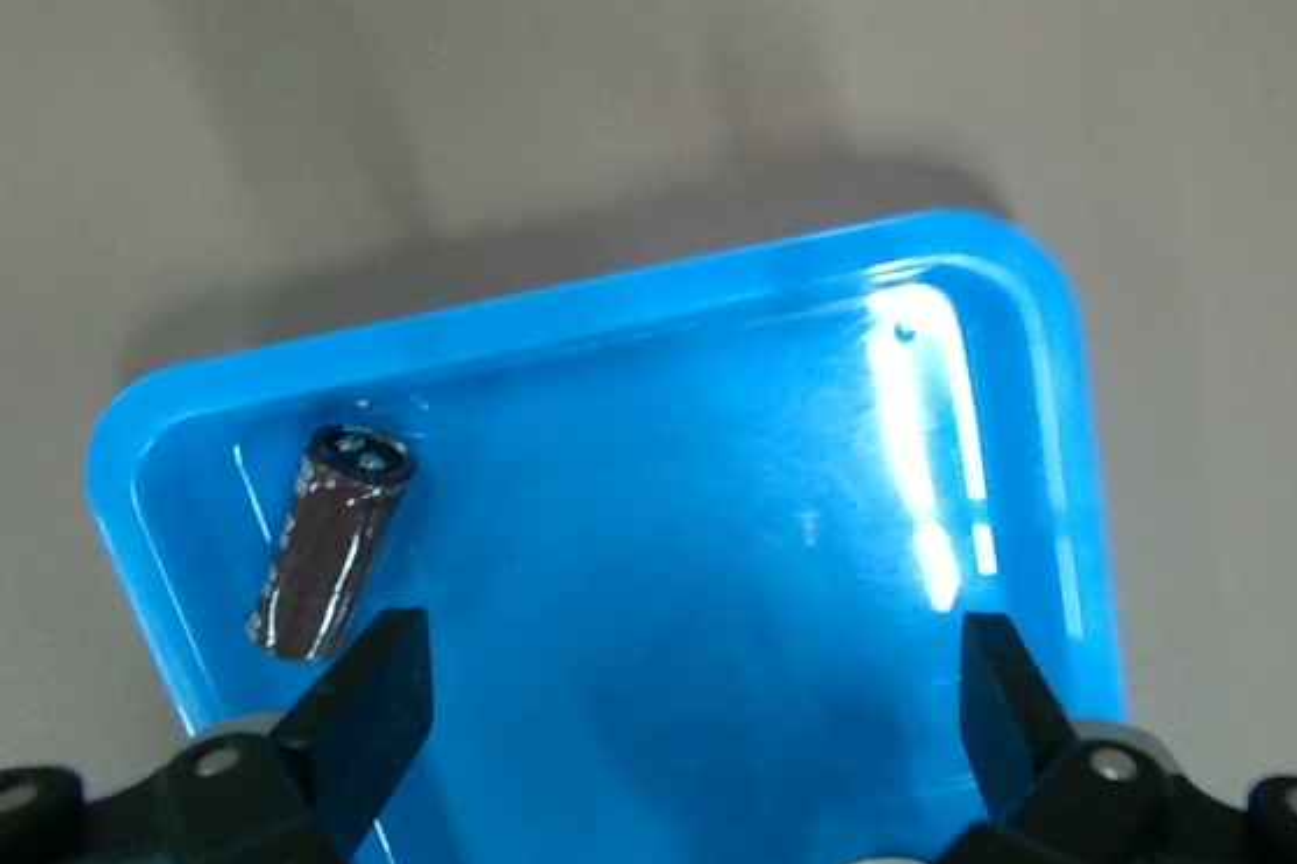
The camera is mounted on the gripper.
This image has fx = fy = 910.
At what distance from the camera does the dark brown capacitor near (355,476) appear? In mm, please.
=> Approx. 236 mm
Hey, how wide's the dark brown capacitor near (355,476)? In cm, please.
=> Approx. 2.4 cm
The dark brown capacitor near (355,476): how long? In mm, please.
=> Approx. 67 mm
